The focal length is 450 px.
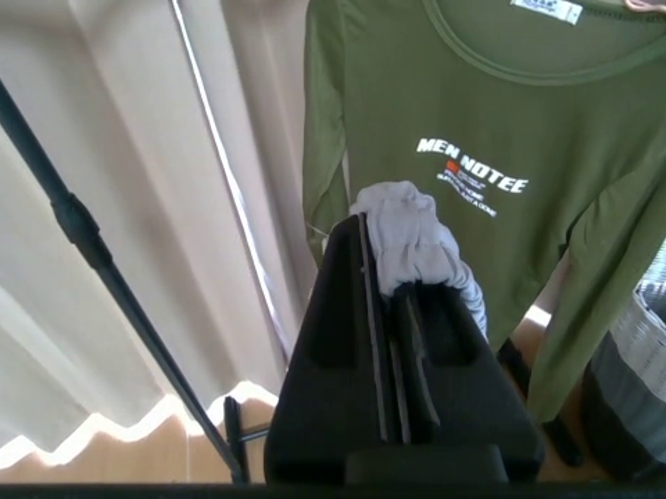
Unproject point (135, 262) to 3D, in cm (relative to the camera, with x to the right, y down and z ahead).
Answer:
(-35.1, 2.3, 81.7)

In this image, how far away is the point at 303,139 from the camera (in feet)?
2.231

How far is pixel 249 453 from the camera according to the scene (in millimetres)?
1171

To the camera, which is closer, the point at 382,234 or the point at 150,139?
the point at 382,234

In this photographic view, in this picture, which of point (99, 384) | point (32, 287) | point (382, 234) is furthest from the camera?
point (99, 384)

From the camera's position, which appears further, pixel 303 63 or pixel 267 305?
pixel 267 305

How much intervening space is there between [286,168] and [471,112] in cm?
31.6

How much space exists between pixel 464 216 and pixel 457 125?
5.59 inches

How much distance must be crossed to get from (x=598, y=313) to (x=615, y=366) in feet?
1.253

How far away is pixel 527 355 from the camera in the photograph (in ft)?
4.145

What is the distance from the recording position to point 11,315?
84.5cm

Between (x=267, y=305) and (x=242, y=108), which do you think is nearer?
(x=242, y=108)

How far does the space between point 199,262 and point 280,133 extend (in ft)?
1.091

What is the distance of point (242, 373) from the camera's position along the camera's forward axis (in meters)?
1.227

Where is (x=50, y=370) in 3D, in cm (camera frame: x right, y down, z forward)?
(-63.9, 27.4, 103.9)

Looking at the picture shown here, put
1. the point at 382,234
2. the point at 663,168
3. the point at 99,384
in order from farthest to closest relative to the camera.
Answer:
the point at 99,384
the point at 663,168
the point at 382,234

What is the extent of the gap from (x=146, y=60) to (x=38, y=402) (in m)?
0.919

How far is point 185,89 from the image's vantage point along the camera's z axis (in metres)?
0.596

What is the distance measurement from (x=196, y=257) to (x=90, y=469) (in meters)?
0.710

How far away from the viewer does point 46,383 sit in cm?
107.8

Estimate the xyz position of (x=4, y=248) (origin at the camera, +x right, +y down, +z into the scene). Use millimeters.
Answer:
(-518, -1, 728)

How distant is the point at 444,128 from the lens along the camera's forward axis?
56.5 cm

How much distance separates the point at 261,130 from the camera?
66.9 cm
